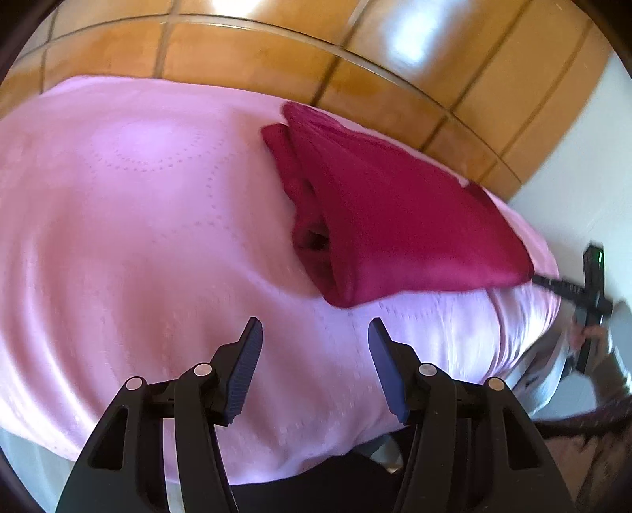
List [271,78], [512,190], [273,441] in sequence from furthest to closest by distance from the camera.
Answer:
1. [512,190]
2. [271,78]
3. [273,441]

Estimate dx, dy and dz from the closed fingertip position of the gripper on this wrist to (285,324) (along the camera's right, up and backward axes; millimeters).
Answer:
(-18, -1, -12)

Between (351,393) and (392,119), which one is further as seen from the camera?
(392,119)

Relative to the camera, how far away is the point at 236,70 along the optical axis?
37.0cm

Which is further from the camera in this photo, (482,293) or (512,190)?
(512,190)

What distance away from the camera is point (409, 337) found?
17.4 cm

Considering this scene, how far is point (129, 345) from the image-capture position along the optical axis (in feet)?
0.309

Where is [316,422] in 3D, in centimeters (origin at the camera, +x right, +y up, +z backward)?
(0.1, -8.7, -11.5)

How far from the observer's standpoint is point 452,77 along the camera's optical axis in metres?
0.437

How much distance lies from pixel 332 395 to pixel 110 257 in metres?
0.158

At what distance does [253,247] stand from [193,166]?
100 mm

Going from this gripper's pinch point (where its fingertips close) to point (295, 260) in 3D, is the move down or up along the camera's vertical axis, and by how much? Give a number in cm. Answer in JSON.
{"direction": "up", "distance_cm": 3.8}

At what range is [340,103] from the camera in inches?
19.53

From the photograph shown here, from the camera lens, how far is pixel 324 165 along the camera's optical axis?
0.599ft

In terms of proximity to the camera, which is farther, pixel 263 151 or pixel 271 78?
pixel 271 78

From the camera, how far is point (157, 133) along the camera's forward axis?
7.57 inches

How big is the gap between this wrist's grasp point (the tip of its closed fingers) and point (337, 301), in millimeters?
30

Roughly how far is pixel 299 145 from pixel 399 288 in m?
0.147

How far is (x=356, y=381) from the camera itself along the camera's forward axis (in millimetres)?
139

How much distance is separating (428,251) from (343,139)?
0.151 meters

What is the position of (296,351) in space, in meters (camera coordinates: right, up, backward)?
(-0.011, -0.050, -0.136)

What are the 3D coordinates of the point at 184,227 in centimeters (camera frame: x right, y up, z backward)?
(-8.8, 2.5, -14.7)

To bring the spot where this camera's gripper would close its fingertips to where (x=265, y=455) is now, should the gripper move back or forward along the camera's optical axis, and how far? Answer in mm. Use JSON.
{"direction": "back", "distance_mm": 36}

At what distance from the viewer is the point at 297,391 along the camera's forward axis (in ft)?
0.400

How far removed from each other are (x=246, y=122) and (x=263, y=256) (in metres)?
0.222

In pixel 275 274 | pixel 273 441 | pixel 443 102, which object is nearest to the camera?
pixel 273 441

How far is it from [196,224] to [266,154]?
129 mm
